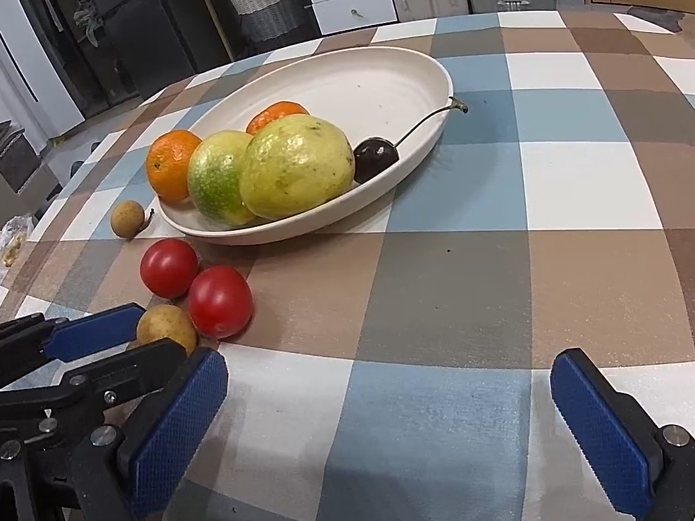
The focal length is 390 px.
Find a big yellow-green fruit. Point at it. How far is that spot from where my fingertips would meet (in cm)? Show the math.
Where the fingertips would meet: pixel (393, 352), depth ≈ 12.9 cm
Big yellow-green fruit: pixel (297, 163), depth ≈ 17.0 cm
Forward = object depth − fingertip depth = 17.0 − 12.9 = 4.1 cm
Right of the fingertips ≈ -4.3 cm
Down from the fingertips ≈ -7.2 cm
Distance = √(forward² + right² + down²) = √(4.1² + (-4.3)² + (-7.2)²) = 9.3 cm
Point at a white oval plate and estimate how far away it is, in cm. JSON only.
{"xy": [372, 91], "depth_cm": 29.9}
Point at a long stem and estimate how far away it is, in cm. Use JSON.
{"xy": [451, 106], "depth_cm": 21.4}
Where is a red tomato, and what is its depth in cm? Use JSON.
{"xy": [218, 293], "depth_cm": 16.6}
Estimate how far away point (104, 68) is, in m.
2.398
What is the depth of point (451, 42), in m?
0.349
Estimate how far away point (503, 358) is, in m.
0.142
